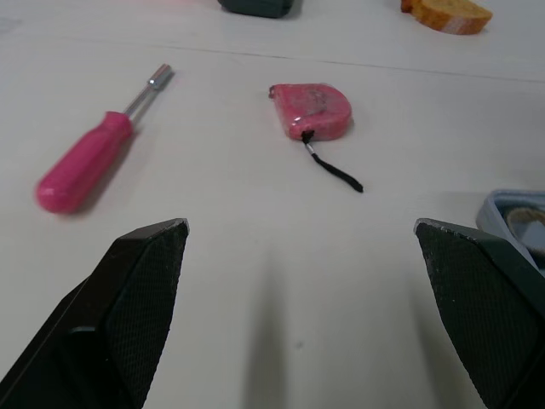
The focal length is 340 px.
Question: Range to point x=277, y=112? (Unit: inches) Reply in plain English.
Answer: The distance from the camera to point x=277, y=112 is 11.2 in.

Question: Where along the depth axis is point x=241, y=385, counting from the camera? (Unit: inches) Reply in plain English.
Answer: Seen from the camera, point x=241, y=385 lies at a depth of 5.5 in.

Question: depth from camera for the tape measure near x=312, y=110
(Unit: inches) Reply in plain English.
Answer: The depth of the tape measure near x=312, y=110 is 10.2 in.

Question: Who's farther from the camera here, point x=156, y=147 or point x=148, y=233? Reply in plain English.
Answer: Between point x=148, y=233 and point x=156, y=147, the one that lies farther from the camera is point x=156, y=147.

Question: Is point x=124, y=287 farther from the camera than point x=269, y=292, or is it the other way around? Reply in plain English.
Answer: Ranking point x=124, y=287 and point x=269, y=292 by depth, the farther comes out as point x=269, y=292.

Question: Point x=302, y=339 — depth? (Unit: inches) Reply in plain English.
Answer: From the lens, point x=302, y=339 is about 6.1 in away.

